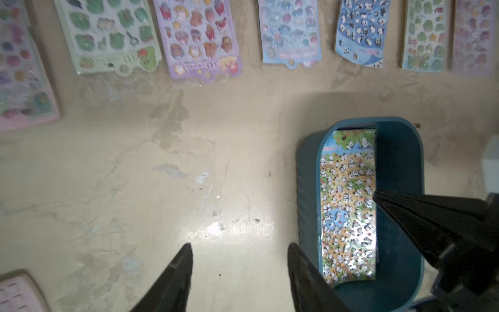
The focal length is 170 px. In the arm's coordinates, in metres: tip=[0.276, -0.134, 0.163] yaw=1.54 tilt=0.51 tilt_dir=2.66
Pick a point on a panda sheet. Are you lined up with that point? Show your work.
Panda sheet: at (347, 173)
Spot straight below the gripper: (215, 188)
Error right in the image ≈ 0.204 m
Error up in the image ≈ 0.014 m
Image right, in the arm's axes = (cos(yaw), sin(yaw)) = (cos(1.54), sin(1.54)) = (0.031, 1.000)
Image up, in the arm's axes = (-sin(yaw), cos(yaw)) = (-1.000, 0.031)
Move = error right · image right + error up · image up = 0.204 · (0.031, 1.000) + 0.014 · (-1.000, 0.031) = (-0.008, 0.204) m
Goal = tip + move = (0.276, -0.134) + (-0.008, 0.204) = (0.268, 0.070) m
Distance to move = √((-0.008)² + 0.204²) = 0.204 m
Lined up (within 0.02 m)? 0.204 ≥ 0.02, so no
